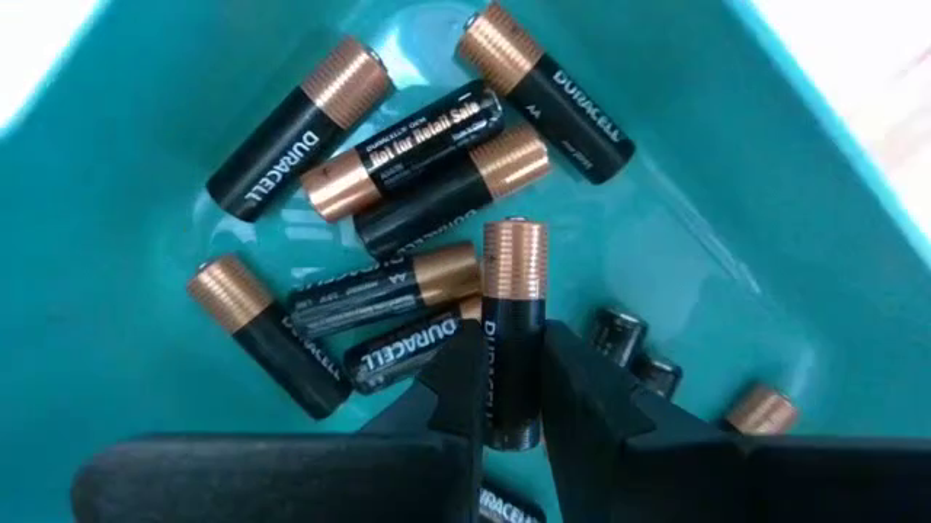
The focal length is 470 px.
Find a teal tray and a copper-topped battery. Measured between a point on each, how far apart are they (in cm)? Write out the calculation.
Teal tray: pixel (748, 238), depth ≈ 12.8 cm
Copper-topped battery: pixel (515, 237), depth ≈ 9.6 cm
Difference in the image plane ≈ 6.7 cm
Depth difference = 12.8 - 9.6 = 3.2 cm
Total distance = √(difference in the image plane² + depth difference²) = √(6.7² + 3.2²) = 7.4 cm
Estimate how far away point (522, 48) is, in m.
0.10
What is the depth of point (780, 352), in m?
0.15
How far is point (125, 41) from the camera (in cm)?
6.8
